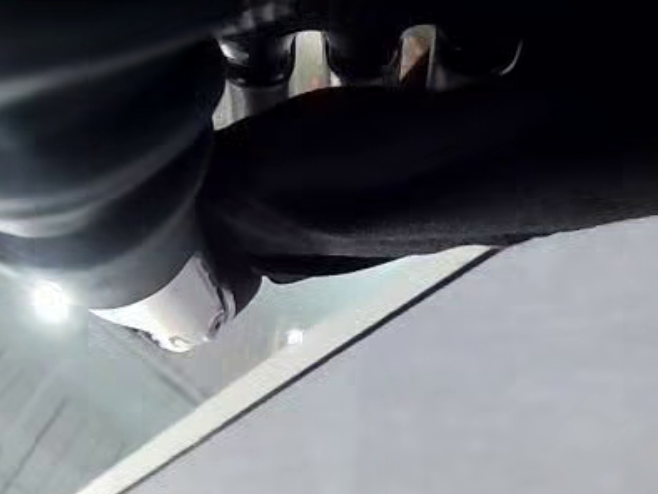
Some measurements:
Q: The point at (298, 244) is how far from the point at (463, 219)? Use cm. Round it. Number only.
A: 3
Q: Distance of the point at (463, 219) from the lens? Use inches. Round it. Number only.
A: 3
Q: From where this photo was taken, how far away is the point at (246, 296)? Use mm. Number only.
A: 100
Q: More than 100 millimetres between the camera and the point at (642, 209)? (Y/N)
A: N
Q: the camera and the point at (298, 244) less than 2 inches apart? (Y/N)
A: N
